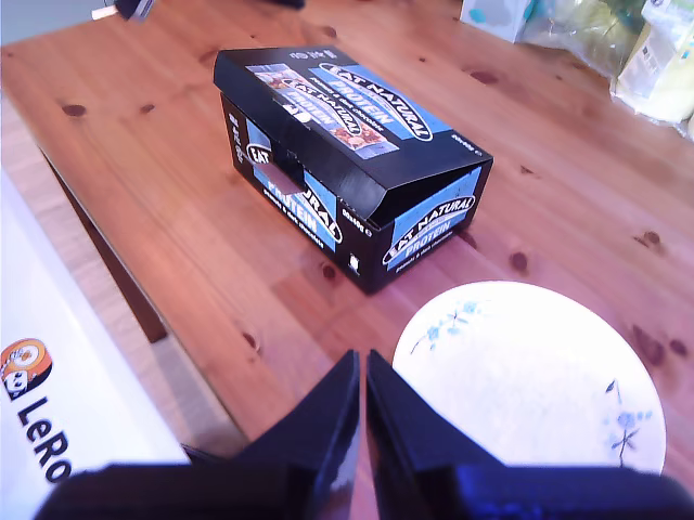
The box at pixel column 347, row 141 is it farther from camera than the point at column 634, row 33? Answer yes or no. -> No.
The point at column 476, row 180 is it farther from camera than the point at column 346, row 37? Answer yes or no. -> No.
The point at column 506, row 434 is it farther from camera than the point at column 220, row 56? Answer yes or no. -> No.
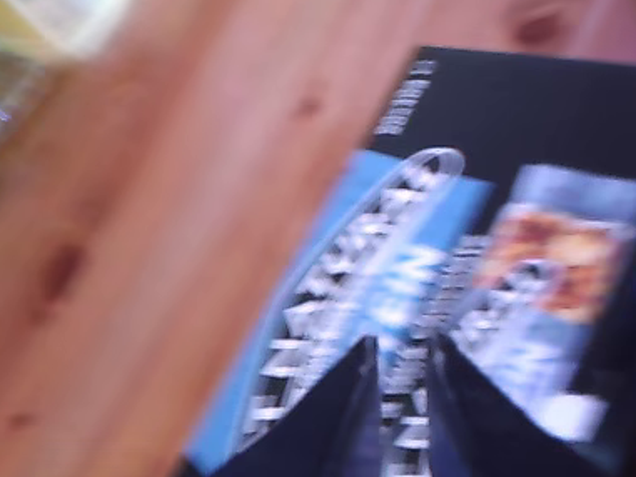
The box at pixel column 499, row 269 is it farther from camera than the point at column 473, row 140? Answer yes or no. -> No.
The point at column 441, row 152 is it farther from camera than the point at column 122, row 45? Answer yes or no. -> No.
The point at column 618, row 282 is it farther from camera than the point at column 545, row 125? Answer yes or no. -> No.
